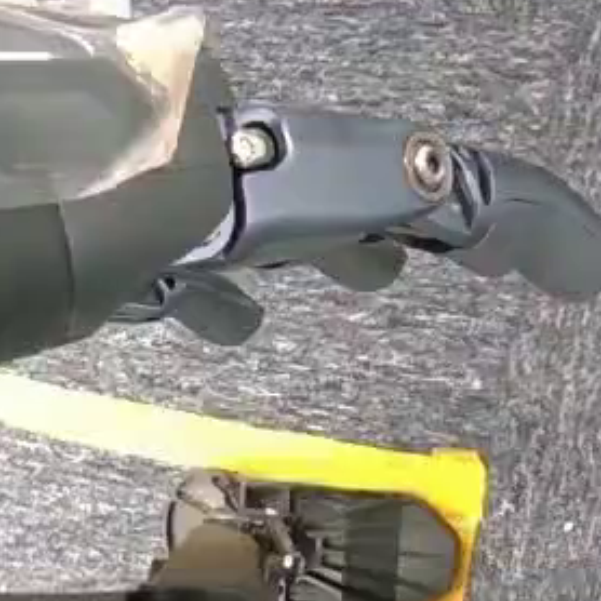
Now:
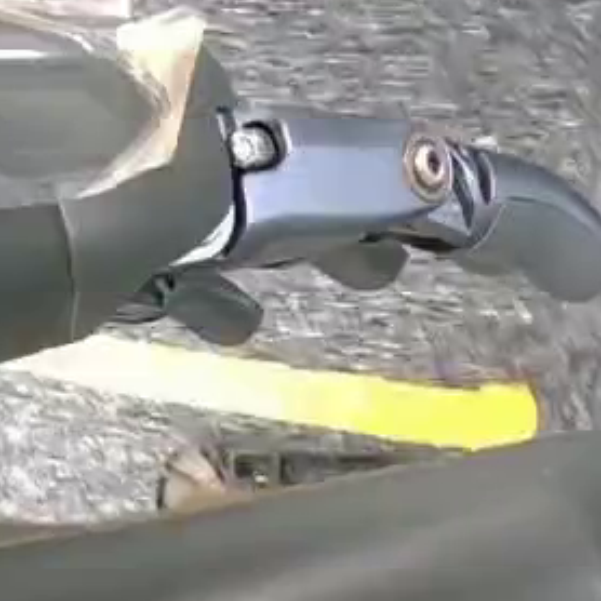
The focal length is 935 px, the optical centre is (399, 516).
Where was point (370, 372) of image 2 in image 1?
[327, 434]
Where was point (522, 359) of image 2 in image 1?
[472, 426]
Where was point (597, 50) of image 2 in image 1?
[548, 128]
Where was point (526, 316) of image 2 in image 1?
[476, 384]
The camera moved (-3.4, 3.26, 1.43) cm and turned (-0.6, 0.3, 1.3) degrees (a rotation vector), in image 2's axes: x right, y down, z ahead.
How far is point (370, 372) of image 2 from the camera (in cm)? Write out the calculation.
Same point in image 1: (327, 434)
Lens distortion: small
Corrected for the turn = (327, 434) rotated by (0.6, -0.3, -1.3) degrees = (320, 426)
Shift in y = 426 − 372 = 54 px
Pixels from centre = 426 − 516 = -90 px
Depth = (focal length × move down − pixels from centre × move ahead) ÷ shift = (935 × 3.26 − (-90) × 1.43) ÷ 54 = (3048.1 − (-128.7)) ÷ 54 = 3176.8 ÷ 54 = 58.8 cm
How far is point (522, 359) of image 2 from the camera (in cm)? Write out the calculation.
Same point in image 1: (472, 426)
Lens distortion: small
Corrected for the turn = (472, 426) rotated by (0.6, -0.3, -1.3) degrees = (465, 415)
Shift in x = 465 − 522 = -57 px
Pixels from centre = 465 − 399 = 66 px
Depth = (focal length × move right − pixels from centre × move ahead) ÷ shift = (935 × (-3.4) − 66 × 1.43) ÷ (-57) = (-3179 − 94.38) ÷ (-57) = -3273.38 ÷ (-57) = 57.4 cm
